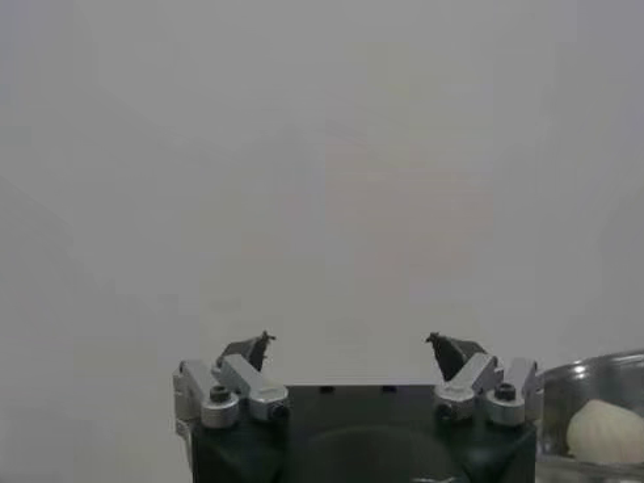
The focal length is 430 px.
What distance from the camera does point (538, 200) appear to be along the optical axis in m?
0.655

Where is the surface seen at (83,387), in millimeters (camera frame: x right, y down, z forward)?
(-350, 215, 632)

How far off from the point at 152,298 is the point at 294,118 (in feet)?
1.092

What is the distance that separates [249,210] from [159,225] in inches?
5.23

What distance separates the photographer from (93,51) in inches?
23.79

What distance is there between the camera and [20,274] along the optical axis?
2.051 ft

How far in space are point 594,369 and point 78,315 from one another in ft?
2.237

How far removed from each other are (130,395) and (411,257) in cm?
46.1

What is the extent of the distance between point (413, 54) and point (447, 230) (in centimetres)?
26.1

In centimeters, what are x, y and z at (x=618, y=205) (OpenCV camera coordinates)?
(45.7, -5.5, 65.3)

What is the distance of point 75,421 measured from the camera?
24.88 inches

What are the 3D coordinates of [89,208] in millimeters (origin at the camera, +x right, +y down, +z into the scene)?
(-335, -48, 624)

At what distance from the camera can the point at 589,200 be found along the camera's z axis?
2.144ft

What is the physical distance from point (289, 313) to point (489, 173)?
0.363 metres

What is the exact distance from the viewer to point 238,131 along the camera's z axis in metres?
0.624

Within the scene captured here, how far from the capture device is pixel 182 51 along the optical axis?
61.0 cm

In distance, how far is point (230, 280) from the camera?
24.92 inches

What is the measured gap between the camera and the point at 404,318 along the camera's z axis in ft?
2.098
